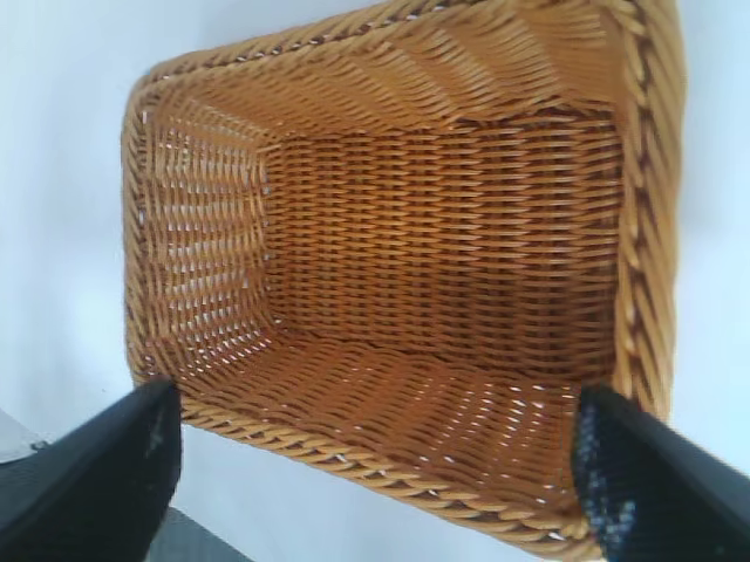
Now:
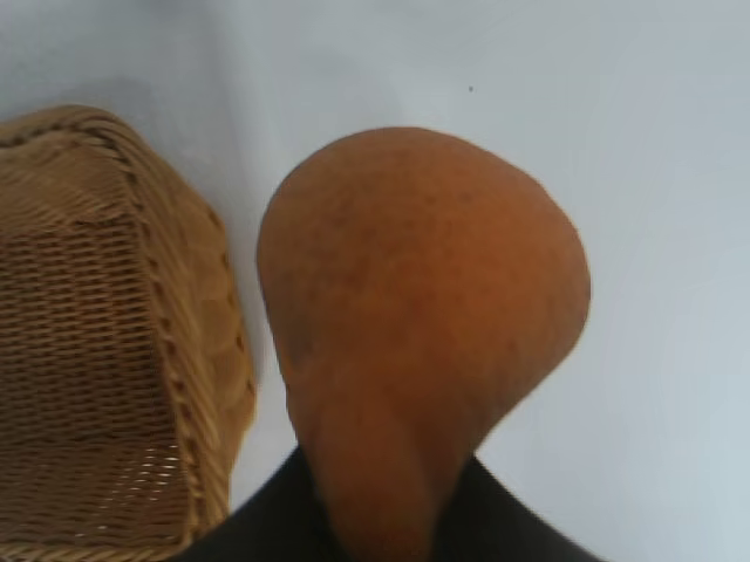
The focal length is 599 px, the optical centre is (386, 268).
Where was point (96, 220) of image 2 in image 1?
[482, 116]
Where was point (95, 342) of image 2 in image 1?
[445, 252]
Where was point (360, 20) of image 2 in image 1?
out of view
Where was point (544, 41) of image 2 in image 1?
out of view
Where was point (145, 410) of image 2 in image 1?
[485, 339]
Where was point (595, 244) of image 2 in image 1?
out of view
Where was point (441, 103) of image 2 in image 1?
out of view
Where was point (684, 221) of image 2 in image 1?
out of view
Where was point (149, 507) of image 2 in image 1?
[500, 452]
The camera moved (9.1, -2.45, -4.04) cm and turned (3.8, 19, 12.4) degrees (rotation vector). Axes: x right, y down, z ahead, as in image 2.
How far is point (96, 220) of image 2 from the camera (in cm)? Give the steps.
In image 1: (482, 116)
Lens distortion: small
Without the rotation = (482, 116) rotated by (-3.8, -19, -12.4) degrees = (252, 161)
Shift in x = 252 - 96 = 156 px
Pixels from centre = 252 - 386 = -134 px
Depth = (focal length · move right - pixels from centre · move ahead) / shift = (599 · 9.1 - (-134) · (-4.04)) / 156 = (5450.9 - 541.36) / 156 = 4909.54 / 156 = 31.5 cm
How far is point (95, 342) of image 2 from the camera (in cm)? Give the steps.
In image 1: (445, 252)
Lens distortion: small
Without the rotation = (445, 252) rotated by (-3.8, -19, -12.4) degrees = (245, 301)
Shift in x = 245 - 95 = 150 px
Pixels from centre = 245 - 386 = -141 px
Depth = (focal length · move right - pixels from centre · move ahead) / shift = (599 · 9.1 - (-141) · (-4.04)) / 150 = (5450.9 - 569.64) / 150 = 4881.26 / 150 = 32.5 cm
